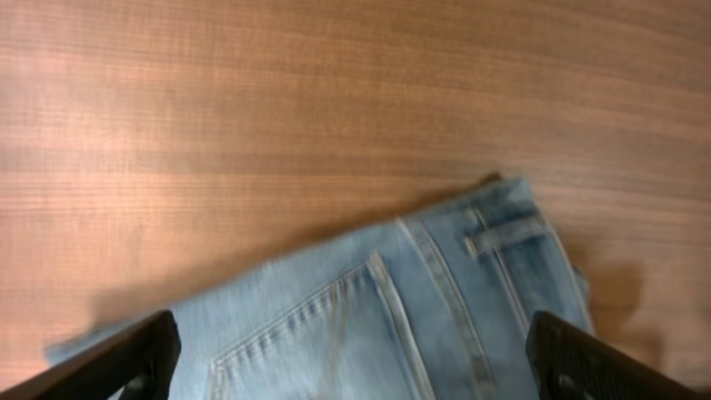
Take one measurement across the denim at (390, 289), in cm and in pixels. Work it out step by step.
Real span ≈ 28.4 cm
Edge pixels: (212, 289), (586, 289)
Span in pixels = 586 − 212 = 374 px
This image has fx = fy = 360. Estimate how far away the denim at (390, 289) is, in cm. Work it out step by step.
Distance from the camera = focal length × real span / span in pixels = 360 × 28.4 / 374 = 27.3 cm
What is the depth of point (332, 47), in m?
0.24
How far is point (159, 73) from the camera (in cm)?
21.6
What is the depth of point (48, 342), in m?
0.21
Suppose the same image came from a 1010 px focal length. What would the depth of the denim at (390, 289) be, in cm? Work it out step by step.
Distance from the camera = focal length × real span / span in pixels = 1010 × 28.4 / 374 = 76.7 cm
